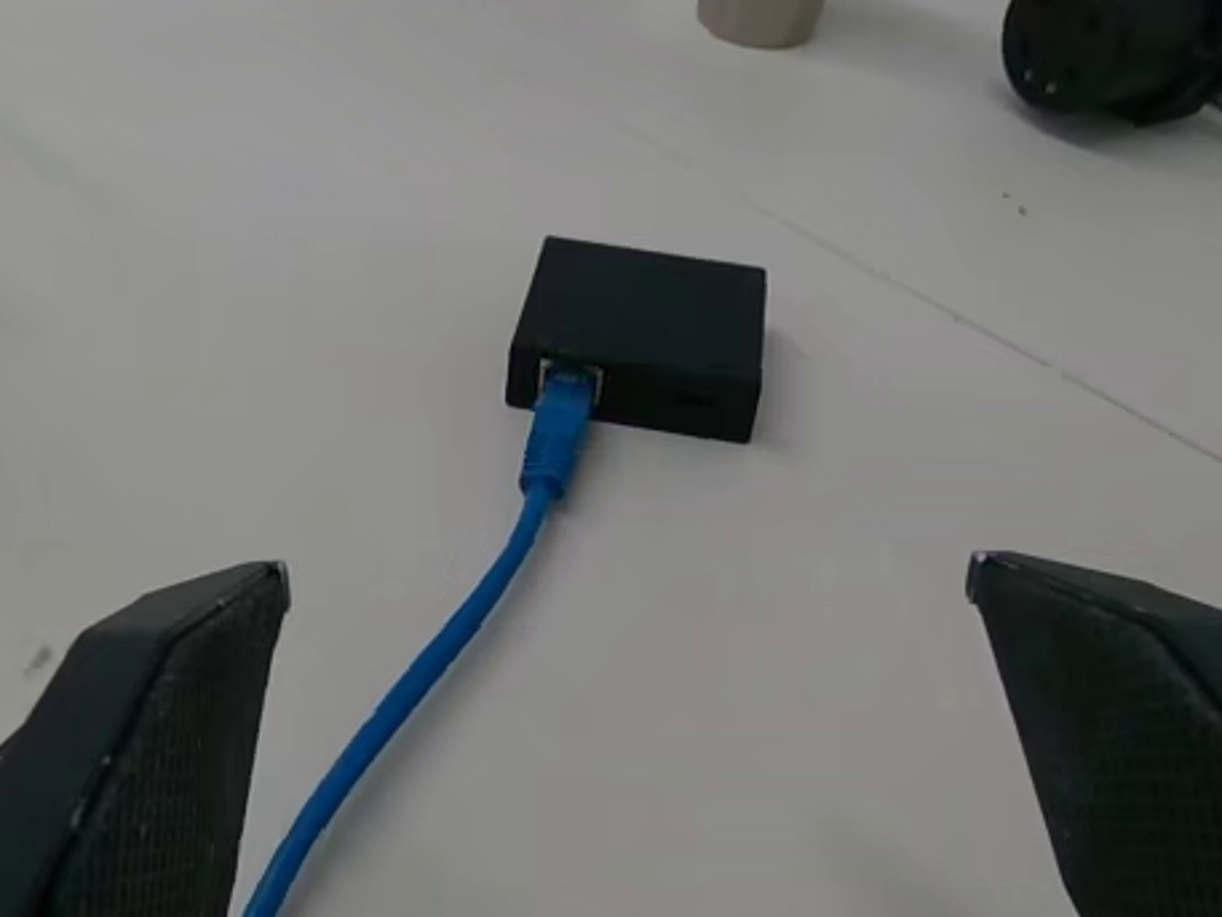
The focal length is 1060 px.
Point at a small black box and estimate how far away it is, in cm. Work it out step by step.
Position in the image: (664, 324)
Edge pixels: (521, 319), (761, 357)
Size in the image = √((761 − 521)² + (357 − 319)²) = 243 px
True size ≈ 5.5 cm
Distance = focal length × true size / size in the image = 1060 × 5.5 / 243 = 24.0 cm
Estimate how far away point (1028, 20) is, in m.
0.344
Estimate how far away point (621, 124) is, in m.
0.349
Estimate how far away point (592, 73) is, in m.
0.373
